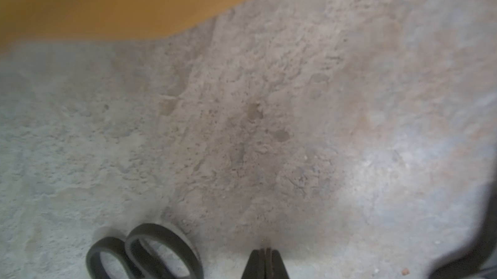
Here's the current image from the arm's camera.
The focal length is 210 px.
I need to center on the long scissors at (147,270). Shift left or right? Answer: Confirmed: left.
